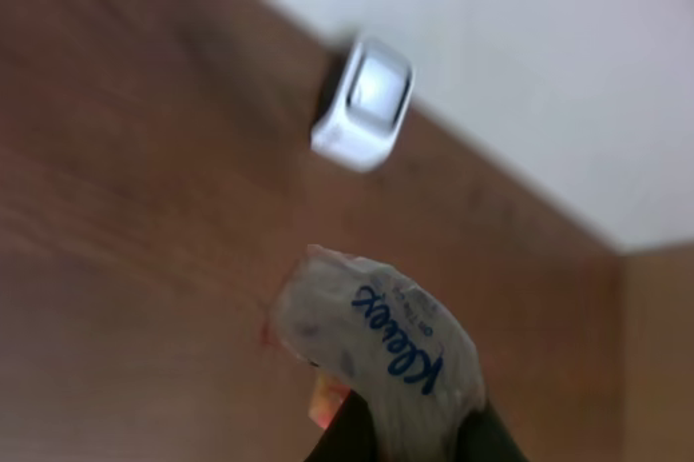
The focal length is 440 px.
The estimated width of the white barcode scanner is nine centimetres.
The longest visible dimension of the white barcode scanner is fifteen centimetres.
The white barcode scanner is at a depth of forty-nine centimetres.
